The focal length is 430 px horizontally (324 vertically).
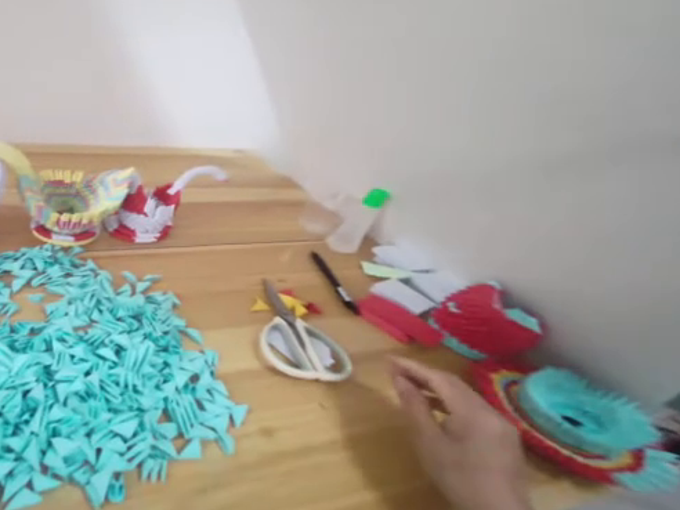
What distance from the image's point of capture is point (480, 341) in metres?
0.647

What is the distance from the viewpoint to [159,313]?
1.524 ft

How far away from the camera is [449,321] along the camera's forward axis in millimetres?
668

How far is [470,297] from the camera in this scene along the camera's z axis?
0.647m

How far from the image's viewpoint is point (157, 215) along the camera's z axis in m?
0.554

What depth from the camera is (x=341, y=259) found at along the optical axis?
2.498ft

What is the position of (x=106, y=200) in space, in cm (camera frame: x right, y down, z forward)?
(-26.3, -7.6, 49.7)

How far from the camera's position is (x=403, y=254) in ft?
2.529

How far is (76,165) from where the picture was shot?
558 millimetres

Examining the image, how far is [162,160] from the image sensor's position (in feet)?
2.202
